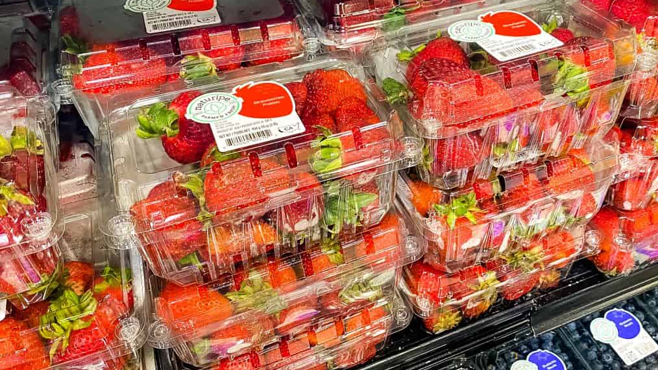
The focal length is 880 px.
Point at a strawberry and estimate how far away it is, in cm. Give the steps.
Pixel: (175, 129)
Edge pixels: (144, 108), (205, 150)
Size in pixels = √((205 − 144)² + (150 − 108)²) = 74 px
Actual size ≈ 4.5 cm
Depth = focal length × actual size / size in pixels = 880 × 4.5 / 74 = 53.5 cm
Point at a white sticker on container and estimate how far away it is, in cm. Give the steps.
Pixel: (246, 114)
Edge pixels: (186, 115), (296, 112)
Size in pixels = √((296 − 186)² + (115 − 112)²) = 110 px
Actual size ≈ 6.9 cm
Depth = focal length × actual size / size in pixels = 880 × 6.9 / 110 = 55.2 cm
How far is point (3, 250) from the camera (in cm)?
48.4
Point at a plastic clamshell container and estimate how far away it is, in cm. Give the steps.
Pixel: (257, 169)
Edge pixels: (108, 221), (402, 130)
Size in pixels = √((402 − 108)² + (221 − 130)²) = 308 px
Actual size ≈ 19.1 cm
Depth = focal length × actual size / size in pixels = 880 × 19.1 / 308 = 54.6 cm
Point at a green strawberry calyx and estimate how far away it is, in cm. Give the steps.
Pixel: (66, 317)
Edge pixels: (49, 354), (90, 290)
Size in pixels = √((90 − 49)² + (354 − 290)²) = 76 px
Actual size ≈ 4.5 cm
Depth = focal length × actual size / size in pixels = 880 × 4.5 / 76 = 52.1 cm
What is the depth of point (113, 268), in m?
0.55
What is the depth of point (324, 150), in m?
0.53
